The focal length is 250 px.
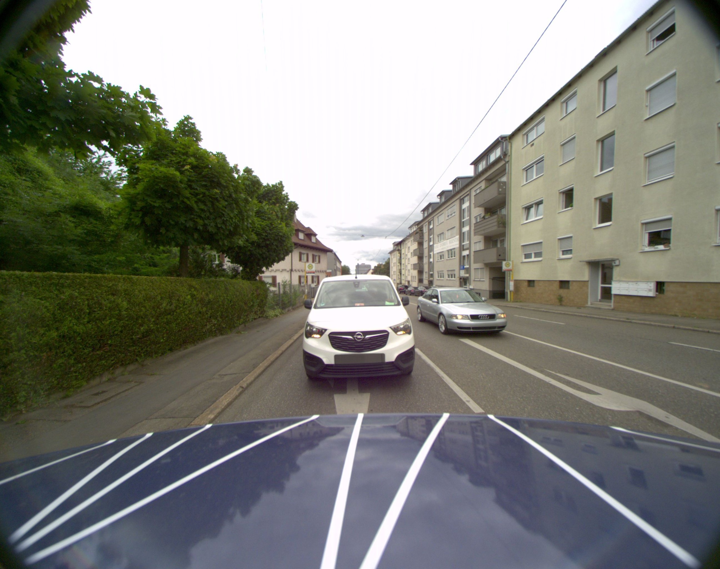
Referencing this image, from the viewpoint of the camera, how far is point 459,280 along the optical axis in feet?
102

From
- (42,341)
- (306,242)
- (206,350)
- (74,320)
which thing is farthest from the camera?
(306,242)

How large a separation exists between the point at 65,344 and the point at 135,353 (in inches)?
46.1

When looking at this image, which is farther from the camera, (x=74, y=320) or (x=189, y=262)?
(x=189, y=262)

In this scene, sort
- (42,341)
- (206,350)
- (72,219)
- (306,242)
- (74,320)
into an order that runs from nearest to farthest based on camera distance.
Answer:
(42,341) < (74,320) < (206,350) < (72,219) < (306,242)

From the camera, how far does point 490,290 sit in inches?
955

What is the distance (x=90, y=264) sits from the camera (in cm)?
787

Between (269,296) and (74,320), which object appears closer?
(74,320)

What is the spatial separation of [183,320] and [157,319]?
0.72m

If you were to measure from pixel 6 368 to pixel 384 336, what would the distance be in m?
4.24

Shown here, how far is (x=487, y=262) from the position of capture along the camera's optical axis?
22600 mm

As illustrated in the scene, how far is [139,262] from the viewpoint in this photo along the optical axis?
903cm

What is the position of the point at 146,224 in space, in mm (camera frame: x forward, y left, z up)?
(4896, 4156, 1205)

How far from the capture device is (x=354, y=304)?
601cm

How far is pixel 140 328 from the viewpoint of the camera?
4.33 meters

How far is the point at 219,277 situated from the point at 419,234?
40961 mm

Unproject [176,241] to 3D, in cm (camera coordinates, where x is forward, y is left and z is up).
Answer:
(538, 394, 96)

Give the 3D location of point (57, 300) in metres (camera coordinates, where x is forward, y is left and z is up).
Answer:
(3.22, 3.87, -0.17)

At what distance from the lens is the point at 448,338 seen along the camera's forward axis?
293 inches

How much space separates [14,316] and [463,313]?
27.1ft

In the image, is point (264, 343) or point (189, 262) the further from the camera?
point (189, 262)

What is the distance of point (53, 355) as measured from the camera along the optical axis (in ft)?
10.2

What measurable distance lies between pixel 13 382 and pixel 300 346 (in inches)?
121
